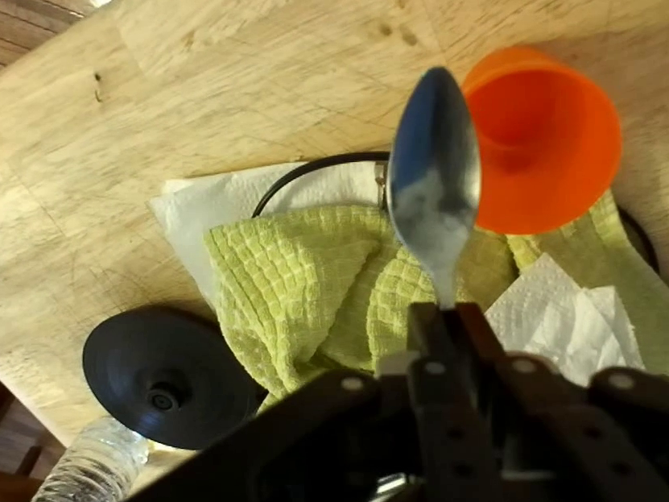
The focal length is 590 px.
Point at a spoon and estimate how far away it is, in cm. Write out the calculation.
Location: (435, 167)
Endpoints: (428, 274), (440, 67)
Apparent size = √((440 − 428)² + (274 − 67)²) = 207 px
Physical size ≈ 5.5 cm
Distance from the camera = focal length × physical size / apparent size = 590 × 5.5 / 207 = 15.7 cm
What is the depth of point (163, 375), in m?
0.454
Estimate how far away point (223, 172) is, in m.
0.373
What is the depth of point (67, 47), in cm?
35.4
